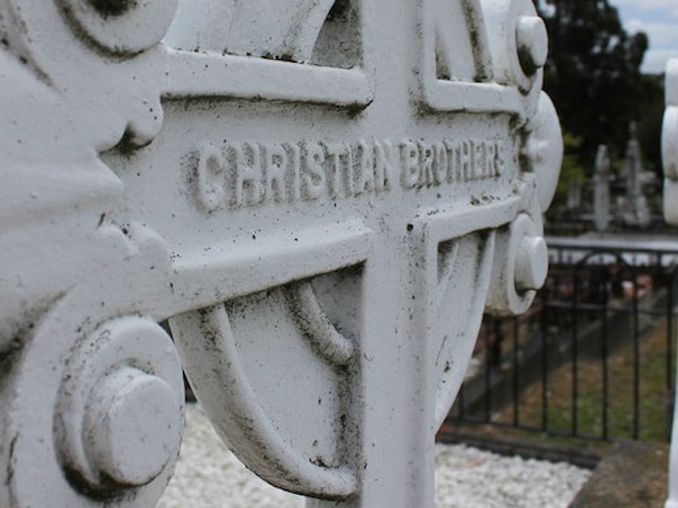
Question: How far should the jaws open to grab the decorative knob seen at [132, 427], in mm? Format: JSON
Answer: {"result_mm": 52}

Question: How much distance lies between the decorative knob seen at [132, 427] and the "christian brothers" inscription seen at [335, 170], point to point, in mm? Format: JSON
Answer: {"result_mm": 168}

